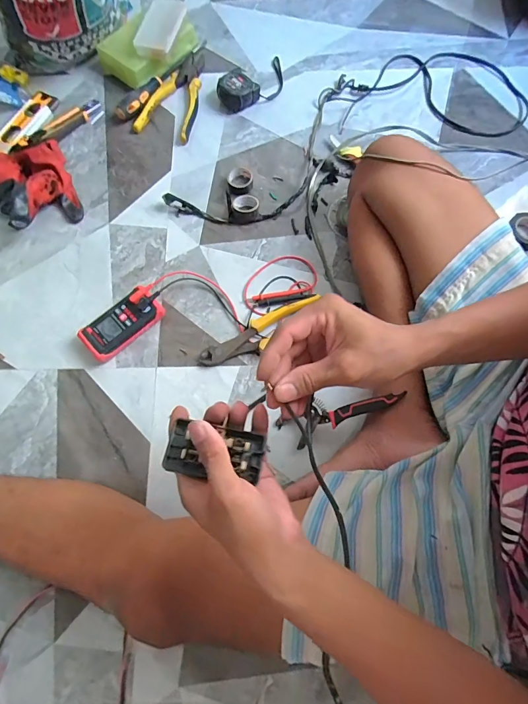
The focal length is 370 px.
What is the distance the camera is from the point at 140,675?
1.471 feet

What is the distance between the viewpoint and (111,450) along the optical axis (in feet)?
1.712

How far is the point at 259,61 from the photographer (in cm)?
71.7

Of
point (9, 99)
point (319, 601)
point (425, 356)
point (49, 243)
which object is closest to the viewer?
point (319, 601)

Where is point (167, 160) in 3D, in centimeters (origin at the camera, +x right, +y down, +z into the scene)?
(-17.1, -34.1, 66.3)

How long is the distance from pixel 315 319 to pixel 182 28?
73.3cm

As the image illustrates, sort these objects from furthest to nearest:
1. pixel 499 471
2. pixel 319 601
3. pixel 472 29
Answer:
1. pixel 472 29
2. pixel 499 471
3. pixel 319 601

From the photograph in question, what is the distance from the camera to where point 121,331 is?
550mm

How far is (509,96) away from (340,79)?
0.323 metres

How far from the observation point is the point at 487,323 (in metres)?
0.306

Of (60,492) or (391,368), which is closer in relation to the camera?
(391,368)

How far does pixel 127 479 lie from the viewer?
1.653 ft

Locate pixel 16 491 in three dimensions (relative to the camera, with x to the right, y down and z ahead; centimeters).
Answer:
(-29.9, 16.8, 44.9)

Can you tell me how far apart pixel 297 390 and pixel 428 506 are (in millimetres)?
214

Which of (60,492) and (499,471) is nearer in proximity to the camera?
(499,471)

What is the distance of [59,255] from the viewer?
0.613 meters

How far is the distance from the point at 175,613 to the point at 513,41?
45.17 inches

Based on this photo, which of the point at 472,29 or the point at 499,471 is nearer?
the point at 499,471

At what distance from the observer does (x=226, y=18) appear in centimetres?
75.0

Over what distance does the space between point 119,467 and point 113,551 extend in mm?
140

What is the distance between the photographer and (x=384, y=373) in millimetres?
281

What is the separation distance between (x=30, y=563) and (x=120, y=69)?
80.0 centimetres

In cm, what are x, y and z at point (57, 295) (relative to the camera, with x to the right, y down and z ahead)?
(-32.9, -9.0, 59.4)
